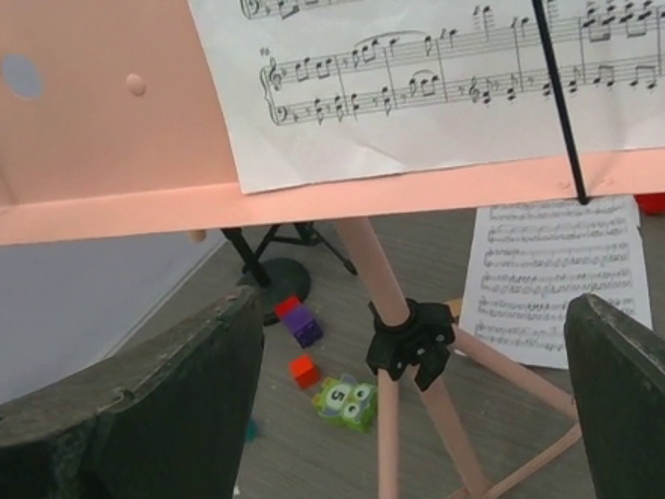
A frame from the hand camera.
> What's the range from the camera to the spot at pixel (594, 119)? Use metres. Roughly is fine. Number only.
0.21
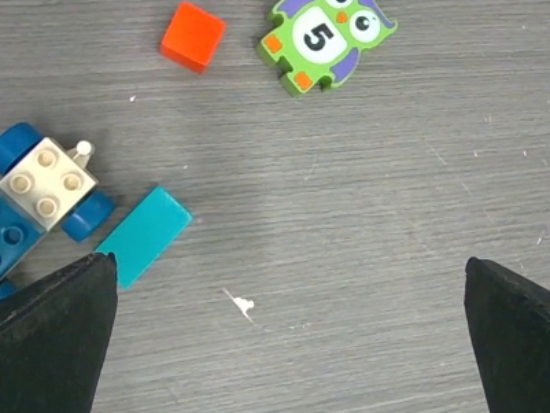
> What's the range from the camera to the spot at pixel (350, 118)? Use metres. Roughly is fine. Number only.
0.34
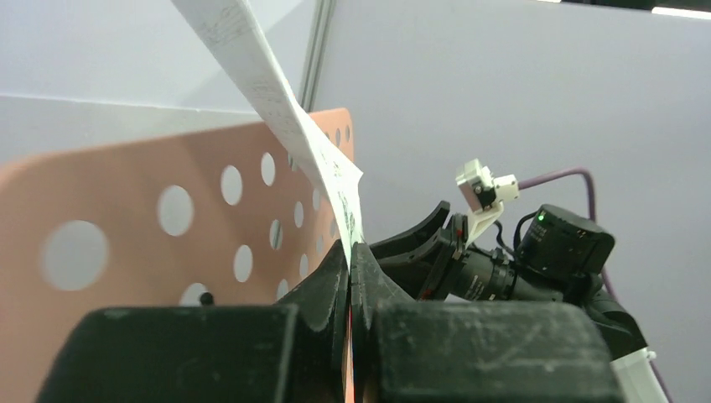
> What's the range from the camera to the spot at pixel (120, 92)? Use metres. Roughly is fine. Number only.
0.63
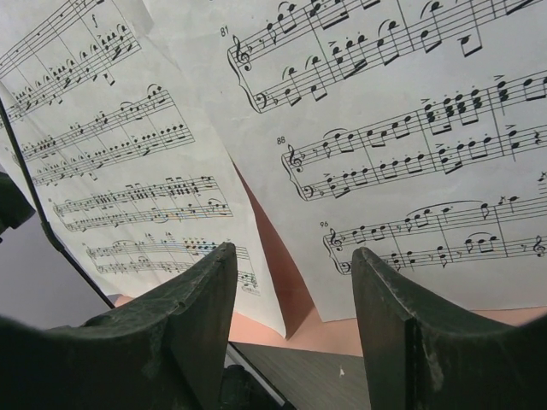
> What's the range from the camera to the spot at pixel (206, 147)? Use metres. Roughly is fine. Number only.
0.17
